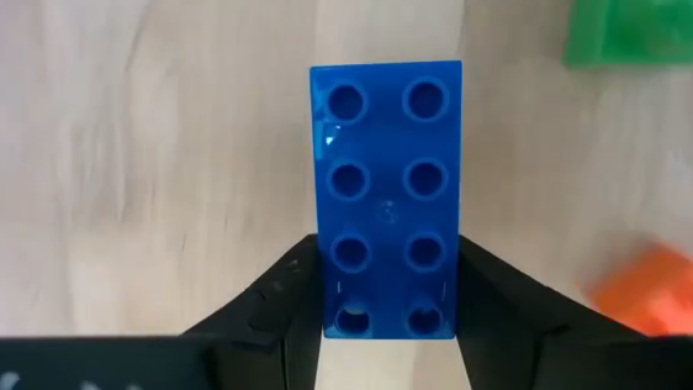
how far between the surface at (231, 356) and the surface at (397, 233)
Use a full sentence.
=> The surface at (231, 356) and the surface at (397, 233) are 5.5 cm apart.
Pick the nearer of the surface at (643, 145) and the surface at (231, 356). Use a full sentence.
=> Comparing how far the surface at (643, 145) and the surface at (231, 356) are from the camera, the nearer is the surface at (231, 356).
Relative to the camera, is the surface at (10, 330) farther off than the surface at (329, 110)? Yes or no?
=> yes
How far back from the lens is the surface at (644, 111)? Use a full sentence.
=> The camera sees the surface at (644, 111) at a depth of 12.2 cm.
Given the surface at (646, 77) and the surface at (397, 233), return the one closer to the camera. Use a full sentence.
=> In the depth comparison of the surface at (646, 77) and the surface at (397, 233), the closer one is the surface at (397, 233).
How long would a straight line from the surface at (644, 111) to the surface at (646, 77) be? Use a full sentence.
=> The distance of the surface at (644, 111) from the surface at (646, 77) is about 1.0 cm.
